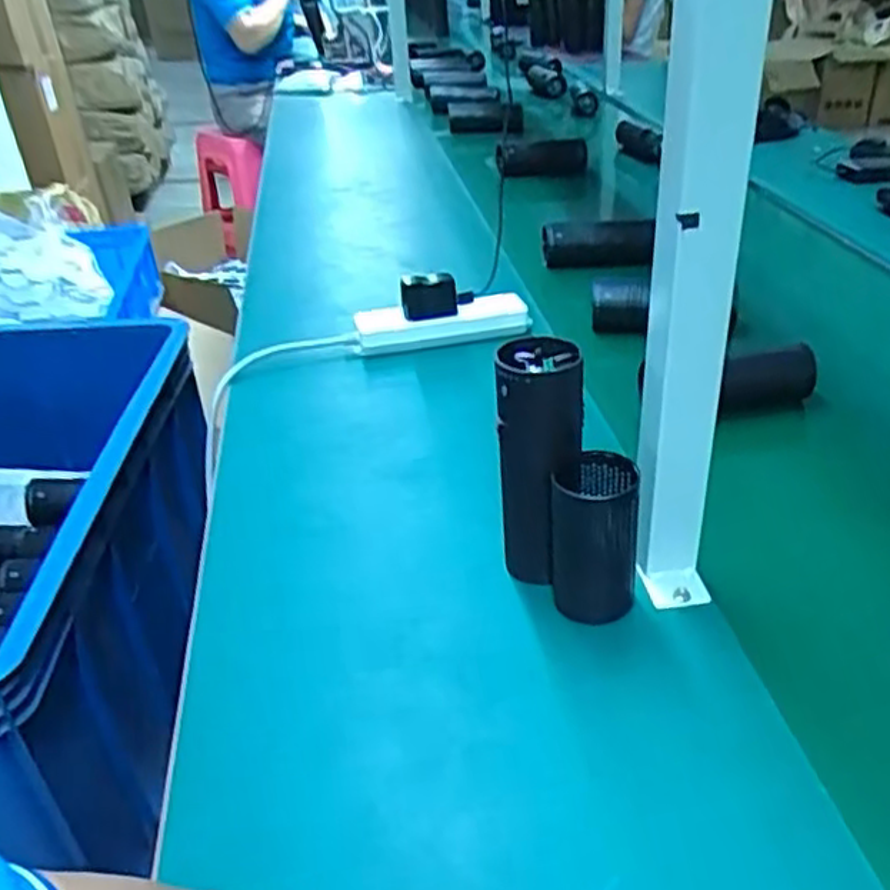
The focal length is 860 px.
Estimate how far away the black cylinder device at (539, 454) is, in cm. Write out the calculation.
Opposite edges: (538, 336), (546, 585)
Real span ≈ 16.5 cm
Span in pixels = √((546 - 538)² + (585 - 336)²) = 249 px
Depth = focal length × real span / span in pixels = 860 × 16.5 / 249 = 57.0 cm
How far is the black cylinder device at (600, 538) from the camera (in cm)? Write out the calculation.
Opposite edges: (594, 450), (594, 625)
Real span ≈ 11.4 cm
Span in pixels = 625 - 450 = 175 px
Depth = focal length × real span / span in pixels = 860 × 11.4 / 175 = 56.0 cm
